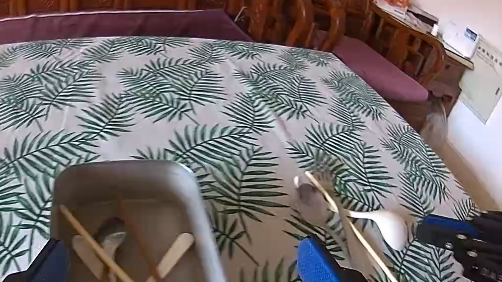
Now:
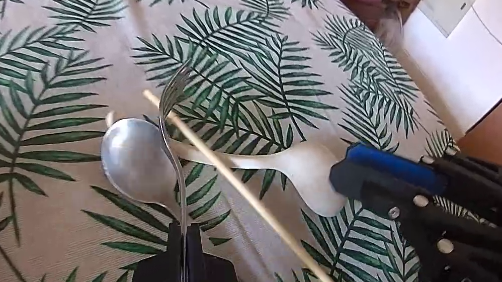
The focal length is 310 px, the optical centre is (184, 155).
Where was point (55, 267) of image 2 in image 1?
[272, 257]
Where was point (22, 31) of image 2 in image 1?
[214, 126]
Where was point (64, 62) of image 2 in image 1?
[250, 151]
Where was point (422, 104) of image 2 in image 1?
[452, 183]
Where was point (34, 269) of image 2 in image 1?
[261, 257]
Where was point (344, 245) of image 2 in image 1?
[404, 258]
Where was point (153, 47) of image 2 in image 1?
[297, 148]
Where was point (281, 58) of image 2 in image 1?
[364, 157]
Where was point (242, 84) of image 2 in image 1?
[346, 172]
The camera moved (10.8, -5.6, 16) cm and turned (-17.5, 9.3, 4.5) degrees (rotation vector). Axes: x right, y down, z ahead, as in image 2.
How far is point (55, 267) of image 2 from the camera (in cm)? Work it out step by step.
In image 1: (272, 257)
Lens distortion: too large to triangulate
Estimated depth ≈ 14.3 cm
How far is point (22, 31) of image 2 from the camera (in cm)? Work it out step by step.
In image 1: (214, 126)
Lens distortion: too large to triangulate
Estimated depth ≈ 22.7 cm
